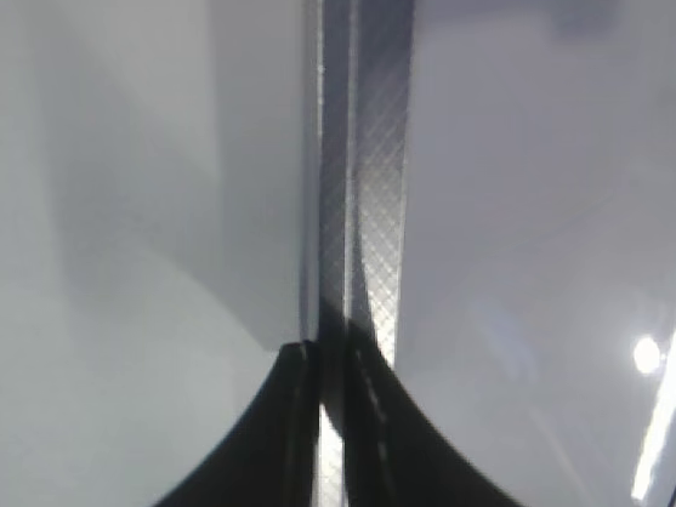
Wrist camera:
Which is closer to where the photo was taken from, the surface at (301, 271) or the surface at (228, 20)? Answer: The surface at (228, 20).
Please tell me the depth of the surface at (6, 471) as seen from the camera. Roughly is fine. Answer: Roughly 148 mm.
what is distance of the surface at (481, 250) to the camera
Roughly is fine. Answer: Roughly 129 mm.
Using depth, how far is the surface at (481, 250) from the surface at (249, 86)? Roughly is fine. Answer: Roughly 60 mm.
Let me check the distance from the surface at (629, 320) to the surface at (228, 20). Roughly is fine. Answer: Roughly 109 mm.
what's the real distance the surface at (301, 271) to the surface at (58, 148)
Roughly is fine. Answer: Roughly 54 mm.
